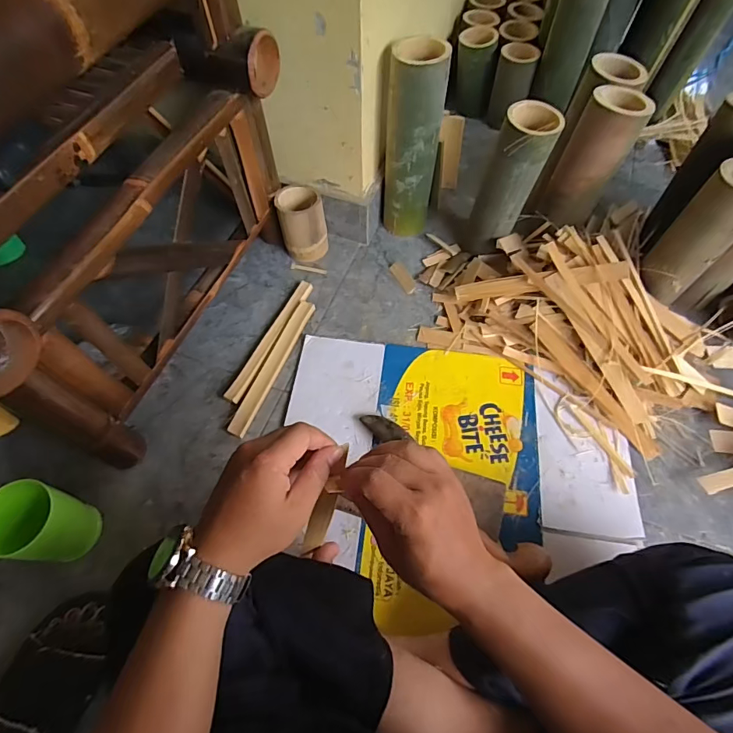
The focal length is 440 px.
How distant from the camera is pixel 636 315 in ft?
2.41

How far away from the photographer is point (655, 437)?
2.303 feet

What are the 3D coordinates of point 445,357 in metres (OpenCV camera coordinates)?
(0.138, -0.015, 0.768)

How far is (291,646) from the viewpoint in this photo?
407mm

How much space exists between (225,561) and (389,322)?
0.55 m

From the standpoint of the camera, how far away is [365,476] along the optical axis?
34.0cm

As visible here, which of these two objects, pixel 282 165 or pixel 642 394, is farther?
pixel 282 165

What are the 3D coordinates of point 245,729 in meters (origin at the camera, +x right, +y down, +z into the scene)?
(-0.098, 0.294, 0.356)

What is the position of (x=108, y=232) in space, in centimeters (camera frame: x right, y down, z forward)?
(-29.8, -15.5, 49.8)

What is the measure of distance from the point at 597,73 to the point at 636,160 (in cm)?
43.0

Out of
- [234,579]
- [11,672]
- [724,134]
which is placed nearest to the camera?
[234,579]

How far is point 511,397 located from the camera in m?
0.74

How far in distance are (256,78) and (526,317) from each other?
57.0 centimetres

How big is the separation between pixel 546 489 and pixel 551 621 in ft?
1.17

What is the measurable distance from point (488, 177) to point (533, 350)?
0.31 m

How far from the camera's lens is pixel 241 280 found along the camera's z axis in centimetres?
86.1

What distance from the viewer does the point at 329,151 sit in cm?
76.9

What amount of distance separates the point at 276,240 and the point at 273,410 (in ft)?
1.20

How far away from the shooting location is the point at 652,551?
491 millimetres

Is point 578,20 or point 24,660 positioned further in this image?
point 578,20

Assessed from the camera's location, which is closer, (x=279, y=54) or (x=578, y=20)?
(x=279, y=54)

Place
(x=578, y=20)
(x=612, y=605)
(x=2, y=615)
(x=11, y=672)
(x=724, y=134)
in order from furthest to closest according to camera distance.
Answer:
(x=578, y=20) > (x=724, y=134) > (x=2, y=615) > (x=11, y=672) > (x=612, y=605)

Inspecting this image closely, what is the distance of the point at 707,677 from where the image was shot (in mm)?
400
